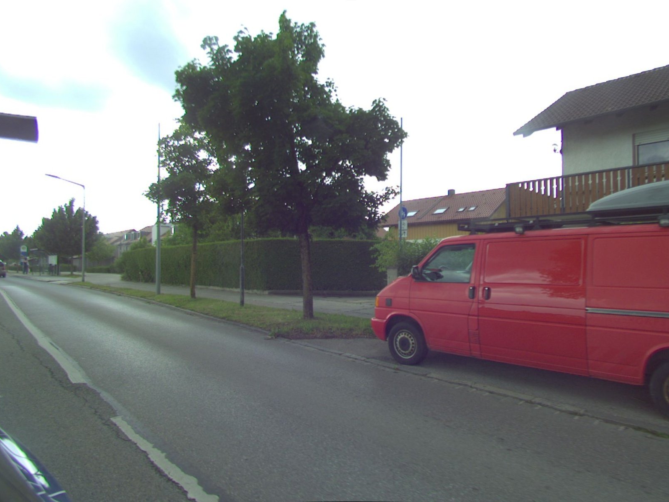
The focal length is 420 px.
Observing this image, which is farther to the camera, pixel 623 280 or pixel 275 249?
pixel 275 249

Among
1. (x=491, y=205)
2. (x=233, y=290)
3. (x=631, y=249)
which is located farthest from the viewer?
(x=491, y=205)

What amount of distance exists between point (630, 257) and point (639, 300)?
16.8 inches

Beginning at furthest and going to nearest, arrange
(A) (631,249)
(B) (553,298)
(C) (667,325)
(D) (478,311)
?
(D) (478,311)
(B) (553,298)
(A) (631,249)
(C) (667,325)

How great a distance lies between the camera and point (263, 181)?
10742 mm

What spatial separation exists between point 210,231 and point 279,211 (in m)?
6.73

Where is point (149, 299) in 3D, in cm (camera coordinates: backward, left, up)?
(-1581, 684, -176)

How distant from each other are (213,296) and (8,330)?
8.48 m

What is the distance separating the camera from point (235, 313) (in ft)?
36.6

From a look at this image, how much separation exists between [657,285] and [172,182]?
516 inches

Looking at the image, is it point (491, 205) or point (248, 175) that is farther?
point (491, 205)

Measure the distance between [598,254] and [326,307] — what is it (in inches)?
361

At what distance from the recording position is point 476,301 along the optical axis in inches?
204

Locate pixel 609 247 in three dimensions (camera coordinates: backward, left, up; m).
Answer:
(-4.25, -2.89, 0.04)

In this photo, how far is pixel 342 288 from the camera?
1684 centimetres

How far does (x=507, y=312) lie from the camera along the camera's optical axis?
489 centimetres

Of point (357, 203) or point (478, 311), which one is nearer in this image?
point (478, 311)

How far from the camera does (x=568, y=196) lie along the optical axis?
41.0 feet

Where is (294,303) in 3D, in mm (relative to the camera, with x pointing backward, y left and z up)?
(-13902, 1310, -1700)

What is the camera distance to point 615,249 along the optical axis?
4.18m

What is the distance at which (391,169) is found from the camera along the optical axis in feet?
28.9

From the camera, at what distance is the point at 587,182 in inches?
478

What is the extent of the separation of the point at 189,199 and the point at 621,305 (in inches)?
504
